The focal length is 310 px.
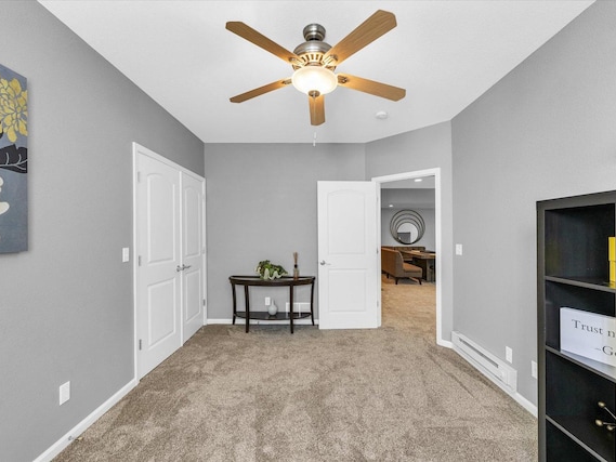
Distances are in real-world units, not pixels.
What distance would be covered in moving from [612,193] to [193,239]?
146 inches

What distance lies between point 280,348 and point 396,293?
347 cm

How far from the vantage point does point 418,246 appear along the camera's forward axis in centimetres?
982

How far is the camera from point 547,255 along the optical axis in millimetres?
1460

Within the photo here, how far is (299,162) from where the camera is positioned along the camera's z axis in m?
4.32

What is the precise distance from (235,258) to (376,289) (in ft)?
6.42

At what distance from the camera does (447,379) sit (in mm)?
2651

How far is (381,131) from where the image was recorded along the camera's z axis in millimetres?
3809

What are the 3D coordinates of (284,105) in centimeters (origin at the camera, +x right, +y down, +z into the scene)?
(-23, -123, 305)

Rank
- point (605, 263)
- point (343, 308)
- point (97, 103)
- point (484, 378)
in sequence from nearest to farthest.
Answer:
point (605, 263)
point (97, 103)
point (484, 378)
point (343, 308)

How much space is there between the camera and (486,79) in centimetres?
251

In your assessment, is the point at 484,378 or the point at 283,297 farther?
the point at 283,297

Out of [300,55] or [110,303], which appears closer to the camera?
[300,55]

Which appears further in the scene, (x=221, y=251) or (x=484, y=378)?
(x=221, y=251)

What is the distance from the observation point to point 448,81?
2.54 m

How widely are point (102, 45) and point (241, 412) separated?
2682 mm

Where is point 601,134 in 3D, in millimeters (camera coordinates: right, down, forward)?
(1576, -517, 1650)

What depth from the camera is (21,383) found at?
5.25 feet

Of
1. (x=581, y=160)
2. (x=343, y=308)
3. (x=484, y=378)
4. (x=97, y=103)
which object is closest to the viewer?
(x=581, y=160)

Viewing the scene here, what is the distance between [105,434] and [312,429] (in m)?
1.31

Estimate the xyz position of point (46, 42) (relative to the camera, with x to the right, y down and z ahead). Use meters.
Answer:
(-1.48, -1.06, 1.77)

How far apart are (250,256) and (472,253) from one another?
2.74 meters

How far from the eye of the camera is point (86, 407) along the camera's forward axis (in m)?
2.06
